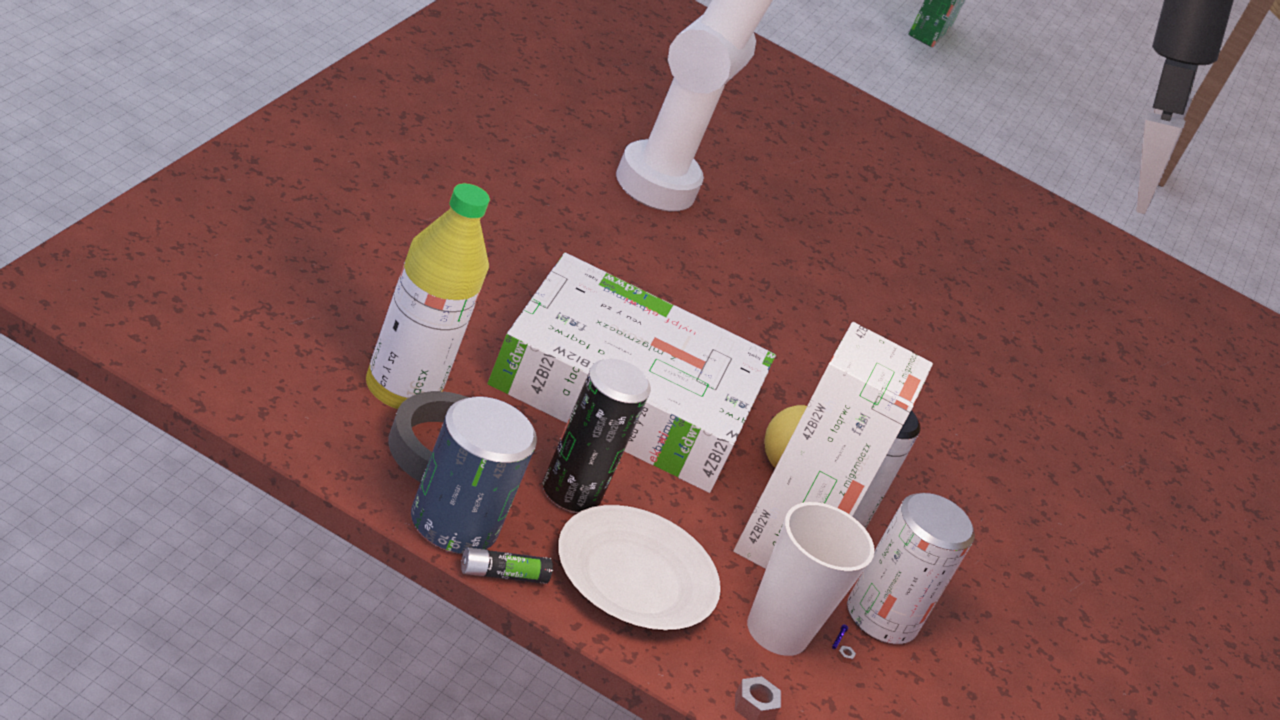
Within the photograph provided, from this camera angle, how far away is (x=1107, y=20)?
475.9 cm

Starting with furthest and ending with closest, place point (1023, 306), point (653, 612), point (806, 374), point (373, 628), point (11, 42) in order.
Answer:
point (11, 42), point (373, 628), point (1023, 306), point (806, 374), point (653, 612)

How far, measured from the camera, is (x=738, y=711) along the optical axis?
62.10 inches

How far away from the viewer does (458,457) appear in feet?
5.095

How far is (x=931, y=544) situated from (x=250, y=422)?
565 mm

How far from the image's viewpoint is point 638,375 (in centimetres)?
164.8

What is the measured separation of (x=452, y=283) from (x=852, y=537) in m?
0.386

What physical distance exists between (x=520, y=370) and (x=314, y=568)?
78.0 centimetres

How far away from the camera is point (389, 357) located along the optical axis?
1.702m

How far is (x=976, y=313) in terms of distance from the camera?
2187 millimetres

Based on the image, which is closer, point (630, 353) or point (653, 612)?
point (653, 612)

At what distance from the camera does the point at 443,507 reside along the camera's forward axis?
1.581 metres

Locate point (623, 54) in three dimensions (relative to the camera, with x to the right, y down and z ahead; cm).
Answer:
(-1.9, -36.1, 237.4)

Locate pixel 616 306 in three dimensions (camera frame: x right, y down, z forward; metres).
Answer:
(-0.022, -0.049, 1.851)

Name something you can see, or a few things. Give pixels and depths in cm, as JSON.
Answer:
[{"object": "battery", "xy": [506, 565], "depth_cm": 159.2}]

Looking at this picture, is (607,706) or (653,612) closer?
(653,612)

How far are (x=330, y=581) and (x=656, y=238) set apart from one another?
66.7 cm

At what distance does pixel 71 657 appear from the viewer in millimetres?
2221
